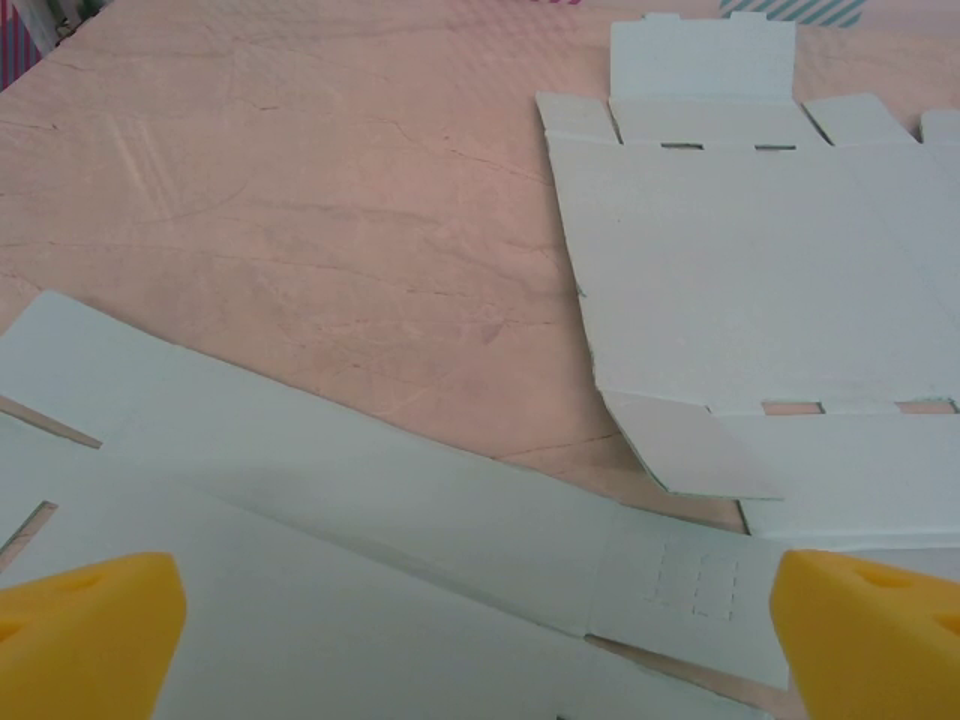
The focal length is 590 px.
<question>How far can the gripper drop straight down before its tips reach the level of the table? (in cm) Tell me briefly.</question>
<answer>I'd estimate 5.9cm.</answer>
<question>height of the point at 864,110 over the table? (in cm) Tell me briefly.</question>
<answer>Its height is 0.0cm.</answer>
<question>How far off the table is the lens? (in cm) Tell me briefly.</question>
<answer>It's 15.4cm up.</answer>
